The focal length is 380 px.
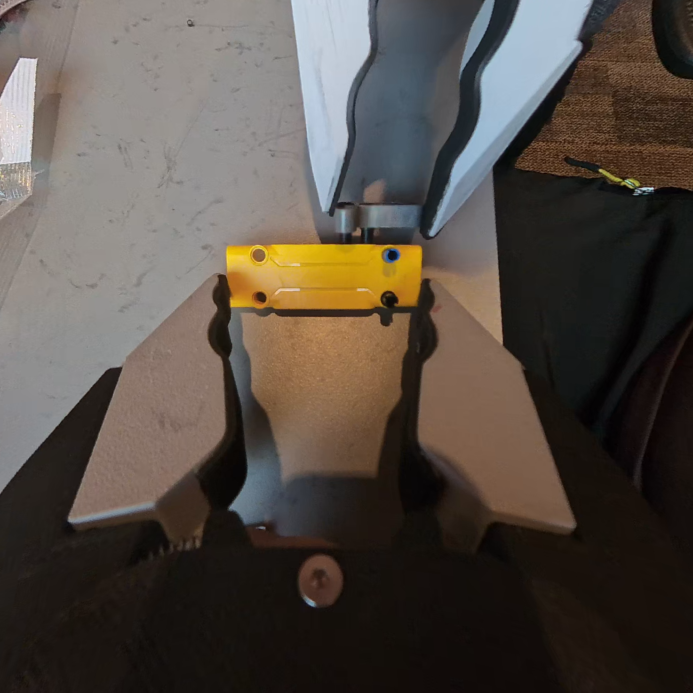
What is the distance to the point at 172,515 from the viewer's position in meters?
0.064

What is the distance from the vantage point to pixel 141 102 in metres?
0.160

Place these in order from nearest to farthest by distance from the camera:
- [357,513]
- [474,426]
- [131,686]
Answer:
[131,686], [474,426], [357,513]

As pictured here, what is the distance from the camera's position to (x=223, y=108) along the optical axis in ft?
0.529

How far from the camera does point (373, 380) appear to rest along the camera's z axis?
0.483 feet

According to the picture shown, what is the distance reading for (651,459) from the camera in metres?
0.228

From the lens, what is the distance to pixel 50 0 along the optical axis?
0.541ft

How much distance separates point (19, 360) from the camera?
0.140 m

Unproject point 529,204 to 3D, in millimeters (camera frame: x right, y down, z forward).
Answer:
(127, -100, 266)

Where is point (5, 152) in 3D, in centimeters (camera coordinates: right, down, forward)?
(-14.1, -8.0, 14.2)

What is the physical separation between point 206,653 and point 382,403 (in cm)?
10.6

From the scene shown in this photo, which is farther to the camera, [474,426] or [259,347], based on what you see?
[259,347]

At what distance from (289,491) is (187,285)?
8.9 cm

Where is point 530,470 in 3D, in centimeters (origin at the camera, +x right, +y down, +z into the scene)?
(3.2, 2.2, 7.2)

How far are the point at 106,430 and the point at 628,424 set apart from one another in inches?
10.82

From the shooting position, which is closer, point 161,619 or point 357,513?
point 161,619

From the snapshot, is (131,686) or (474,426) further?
(474,426)

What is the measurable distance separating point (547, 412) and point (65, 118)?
21.9 centimetres

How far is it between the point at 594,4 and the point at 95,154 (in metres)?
0.184

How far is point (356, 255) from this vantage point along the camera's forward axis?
5.42 inches

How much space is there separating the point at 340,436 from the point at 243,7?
207 millimetres

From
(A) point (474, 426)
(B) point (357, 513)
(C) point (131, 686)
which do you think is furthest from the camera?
(B) point (357, 513)

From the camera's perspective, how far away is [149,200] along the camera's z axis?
0.502ft
